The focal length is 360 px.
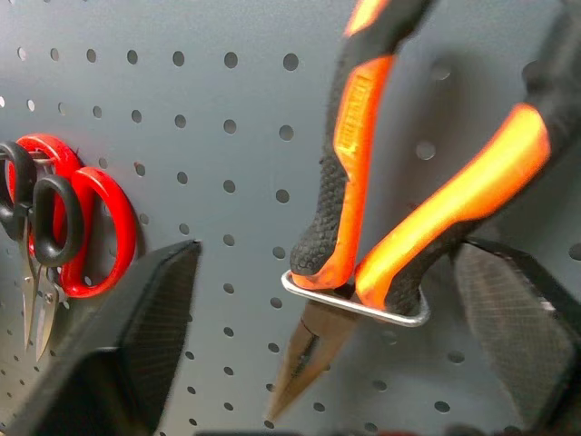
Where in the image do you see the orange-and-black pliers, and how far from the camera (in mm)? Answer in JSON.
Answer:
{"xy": [363, 181], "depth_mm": 89}

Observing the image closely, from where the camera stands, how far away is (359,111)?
0.271 ft

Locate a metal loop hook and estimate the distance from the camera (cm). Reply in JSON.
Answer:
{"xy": [356, 307], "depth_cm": 10.1}

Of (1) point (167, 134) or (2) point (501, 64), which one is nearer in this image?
(2) point (501, 64)

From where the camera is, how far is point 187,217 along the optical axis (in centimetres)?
16.3

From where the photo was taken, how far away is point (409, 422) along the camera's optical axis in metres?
0.149

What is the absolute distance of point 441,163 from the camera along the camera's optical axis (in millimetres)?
114

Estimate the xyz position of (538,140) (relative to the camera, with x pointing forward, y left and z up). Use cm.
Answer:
(7.3, -5.2, 1.6)

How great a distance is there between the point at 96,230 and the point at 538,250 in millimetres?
195

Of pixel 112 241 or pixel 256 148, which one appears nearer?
pixel 256 148

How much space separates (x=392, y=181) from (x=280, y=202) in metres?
0.044

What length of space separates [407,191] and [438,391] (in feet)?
0.268

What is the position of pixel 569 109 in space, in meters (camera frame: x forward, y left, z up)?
(0.070, -0.056, 0.022)

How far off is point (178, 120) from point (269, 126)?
0.137 feet

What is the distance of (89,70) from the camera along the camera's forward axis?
16.1 cm

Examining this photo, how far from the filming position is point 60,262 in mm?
170

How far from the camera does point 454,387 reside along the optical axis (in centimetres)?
13.6

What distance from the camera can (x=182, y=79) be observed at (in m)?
0.143

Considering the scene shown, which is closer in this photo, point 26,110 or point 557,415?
point 557,415
